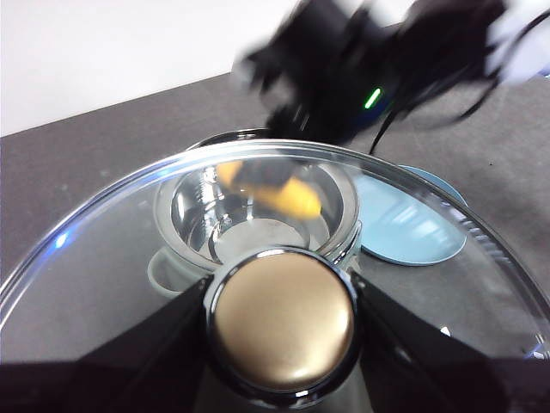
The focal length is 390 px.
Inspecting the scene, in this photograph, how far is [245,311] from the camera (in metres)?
0.097

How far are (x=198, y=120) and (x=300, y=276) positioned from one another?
0.720m

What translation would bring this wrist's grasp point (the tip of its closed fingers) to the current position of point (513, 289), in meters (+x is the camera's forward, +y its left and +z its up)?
(0.045, -0.098, -0.006)

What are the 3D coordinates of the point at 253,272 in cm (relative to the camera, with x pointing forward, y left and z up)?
(10.3, 0.7, -1.7)

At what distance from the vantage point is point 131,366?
0.076 meters

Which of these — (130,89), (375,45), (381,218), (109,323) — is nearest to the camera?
(375,45)

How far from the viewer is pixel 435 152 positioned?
2.364ft

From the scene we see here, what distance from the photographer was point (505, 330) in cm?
48.3

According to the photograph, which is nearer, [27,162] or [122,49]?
[27,162]

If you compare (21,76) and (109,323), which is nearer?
(109,323)

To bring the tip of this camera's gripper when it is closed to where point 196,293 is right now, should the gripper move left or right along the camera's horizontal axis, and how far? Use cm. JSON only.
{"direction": "left", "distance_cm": 2.6}

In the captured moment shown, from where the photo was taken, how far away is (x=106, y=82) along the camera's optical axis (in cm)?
76.6

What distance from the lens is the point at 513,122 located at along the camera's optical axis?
785 millimetres

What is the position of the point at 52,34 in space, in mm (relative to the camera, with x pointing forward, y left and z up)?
(657, 384, 289)

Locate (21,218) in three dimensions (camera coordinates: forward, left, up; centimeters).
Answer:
(59.7, 39.6, -1.8)

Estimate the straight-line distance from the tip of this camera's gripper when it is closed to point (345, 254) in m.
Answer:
0.314

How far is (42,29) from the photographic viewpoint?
64.2 cm

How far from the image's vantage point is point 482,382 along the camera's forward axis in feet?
0.190

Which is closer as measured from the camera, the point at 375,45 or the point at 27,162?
the point at 375,45

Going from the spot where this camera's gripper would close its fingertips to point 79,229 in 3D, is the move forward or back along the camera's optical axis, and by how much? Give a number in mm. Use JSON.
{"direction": "forward", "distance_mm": 49}

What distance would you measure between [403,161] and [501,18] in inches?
17.11

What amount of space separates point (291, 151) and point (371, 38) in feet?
0.422

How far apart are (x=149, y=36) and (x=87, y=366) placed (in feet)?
2.657

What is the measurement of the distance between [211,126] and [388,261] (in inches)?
16.86

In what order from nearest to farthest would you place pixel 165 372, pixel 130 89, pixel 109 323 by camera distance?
pixel 165 372 → pixel 109 323 → pixel 130 89

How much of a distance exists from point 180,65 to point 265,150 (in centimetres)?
71.0

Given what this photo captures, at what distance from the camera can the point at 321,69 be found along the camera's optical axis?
11.21 inches
